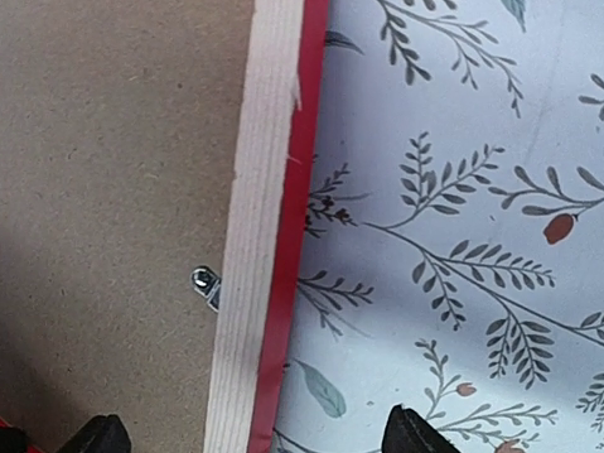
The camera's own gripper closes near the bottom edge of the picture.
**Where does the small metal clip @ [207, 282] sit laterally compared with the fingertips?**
My estimate is 0.6 inches left.

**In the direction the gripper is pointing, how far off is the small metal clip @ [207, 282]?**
Around 2.6 inches forward.

